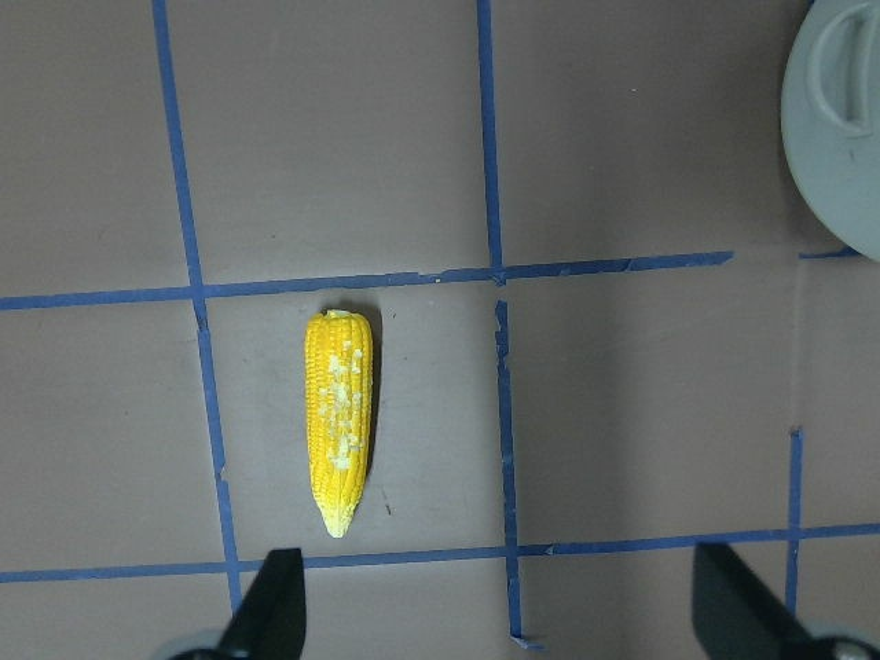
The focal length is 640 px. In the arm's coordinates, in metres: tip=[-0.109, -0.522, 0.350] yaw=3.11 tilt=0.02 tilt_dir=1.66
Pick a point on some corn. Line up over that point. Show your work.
Corn: pixel (337, 336)
Going straight down, the gripper lands at: (461, 346)
Gap right in the picture ≈ -0.093 m
Gap up in the picture ≈ 0.017 m
Picture right, in the arm's axes = (cos(yaw), sin(yaw)) = (cos(3.11), sin(3.11)) = (-1.000, 0.032)
Picture up, in the arm's axes = (-sin(yaw), cos(yaw)) = (-0.032, -1.000)
Move = gap right × picture right + gap up × picture up = -0.093 × (-1.000, 0.032) + 0.017 × (-0.032, -1.000) = (0.092, -0.020) m
Goal = tip + move = (-0.109, -0.522) + (0.092, -0.020) = (-0.017, -0.542) m
Distance to move = √(0.092² + (-0.020)²) = 0.094 m
Lined up before moving (within 0.02 m)? 0.094 ≥ 0.02, so no
